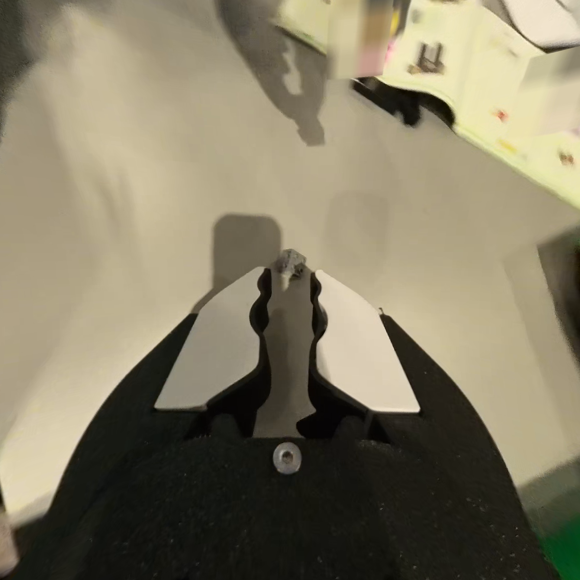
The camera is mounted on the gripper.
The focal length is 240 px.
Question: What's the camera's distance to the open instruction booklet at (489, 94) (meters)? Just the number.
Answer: 0.258

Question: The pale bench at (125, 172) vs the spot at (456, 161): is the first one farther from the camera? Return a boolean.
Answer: False

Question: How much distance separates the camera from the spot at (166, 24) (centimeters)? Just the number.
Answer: 18.2

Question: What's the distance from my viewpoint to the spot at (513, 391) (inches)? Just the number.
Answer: 8.5

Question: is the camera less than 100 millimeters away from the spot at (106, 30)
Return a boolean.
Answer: False

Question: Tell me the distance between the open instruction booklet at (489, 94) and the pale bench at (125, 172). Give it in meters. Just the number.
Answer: 0.359

